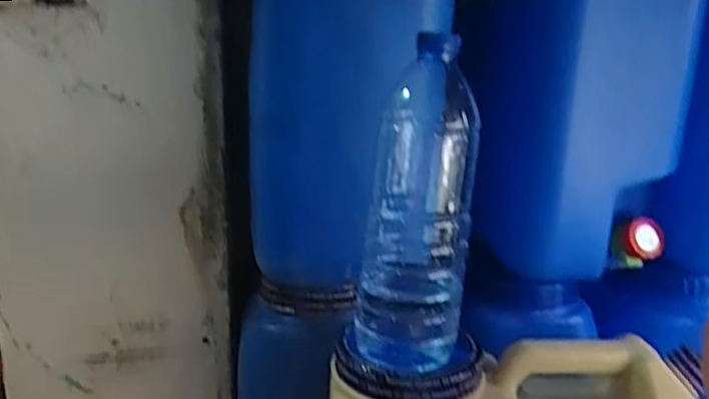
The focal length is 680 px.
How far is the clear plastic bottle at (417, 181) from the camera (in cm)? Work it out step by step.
Endpoints: (436, 32), (400, 372)
Actual size ≈ 25.9 cm
Size in pixels = √((436 - 400)² + (372 - 32)²) = 342 px
Distance from the camera = focal length × actual size / size in pixels = 680 × 25.9 / 342 = 51.5 cm
